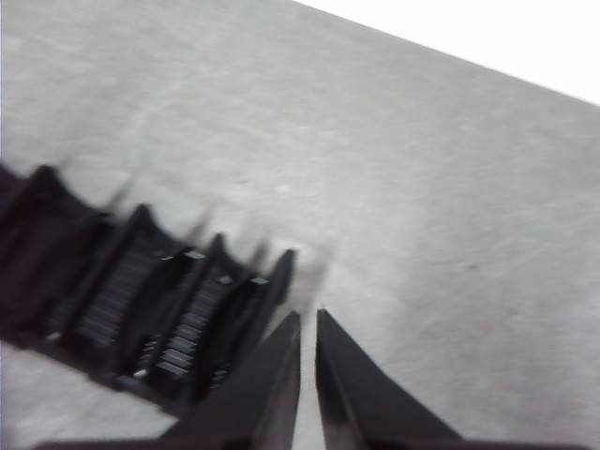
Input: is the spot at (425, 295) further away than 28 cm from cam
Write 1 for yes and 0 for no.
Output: 1
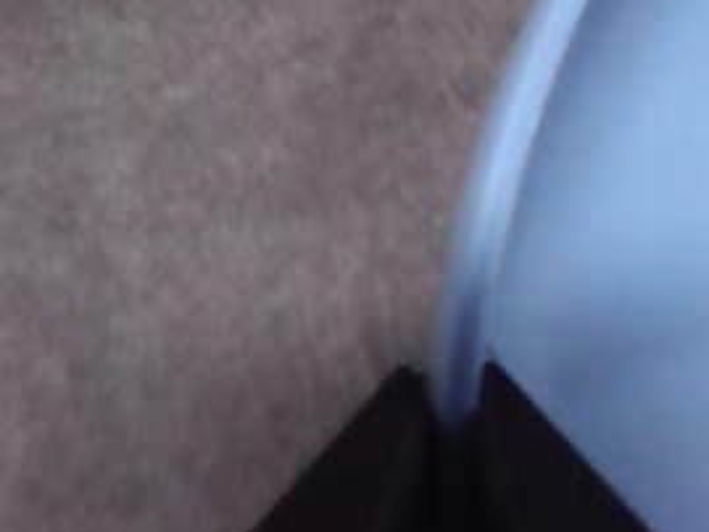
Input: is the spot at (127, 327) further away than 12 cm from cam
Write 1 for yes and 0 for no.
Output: 1
